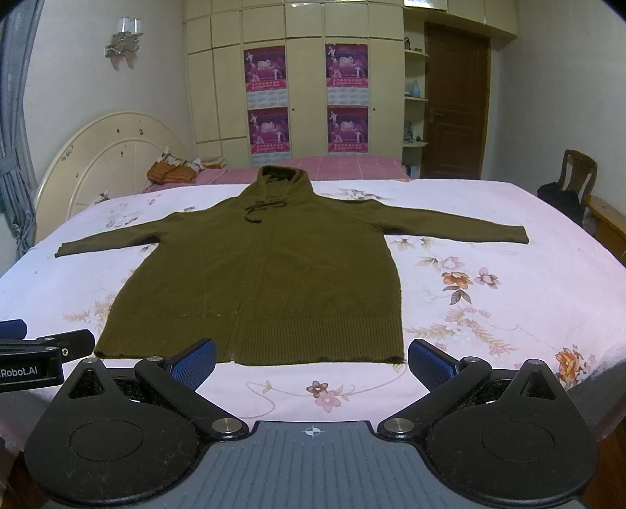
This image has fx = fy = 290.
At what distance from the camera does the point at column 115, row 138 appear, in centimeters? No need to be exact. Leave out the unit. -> 130
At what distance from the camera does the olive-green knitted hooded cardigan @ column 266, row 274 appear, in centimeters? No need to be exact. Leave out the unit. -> 41
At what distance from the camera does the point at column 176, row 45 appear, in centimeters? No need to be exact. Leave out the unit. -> 174
